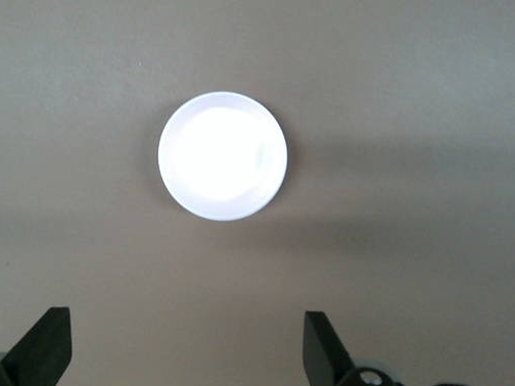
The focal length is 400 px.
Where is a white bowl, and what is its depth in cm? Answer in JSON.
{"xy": [222, 141], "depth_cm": 40.7}
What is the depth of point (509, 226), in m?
0.410
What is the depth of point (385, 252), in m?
0.421
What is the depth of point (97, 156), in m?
0.419
